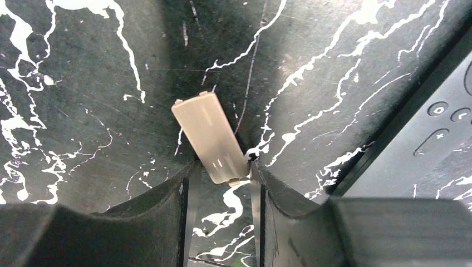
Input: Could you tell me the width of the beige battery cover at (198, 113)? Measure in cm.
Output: 2.4
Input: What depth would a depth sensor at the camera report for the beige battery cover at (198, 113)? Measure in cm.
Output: 11.9
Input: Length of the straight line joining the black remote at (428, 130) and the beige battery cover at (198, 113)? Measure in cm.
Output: 11.3
